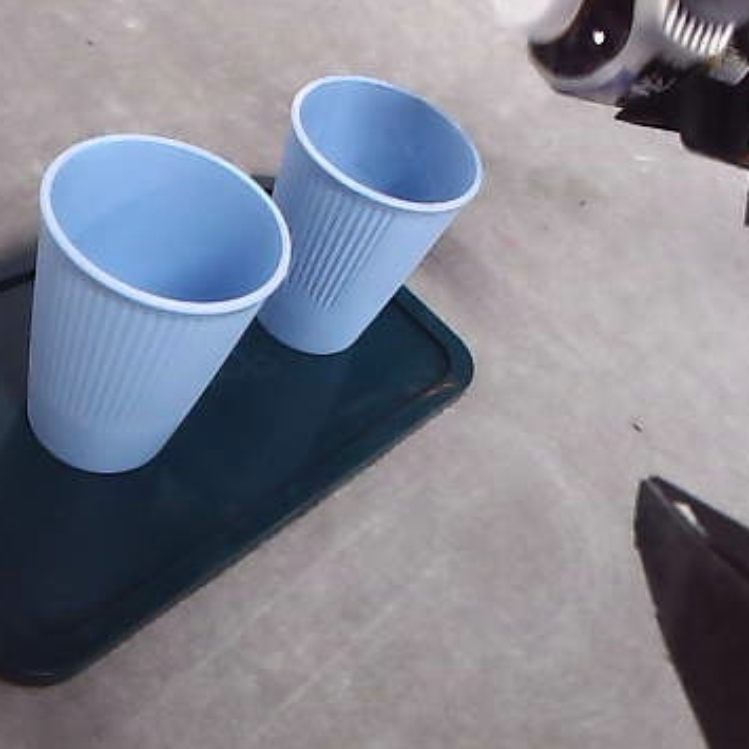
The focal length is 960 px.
The physical width of the blue cup located at (161, 243) comes out to 7 cm.
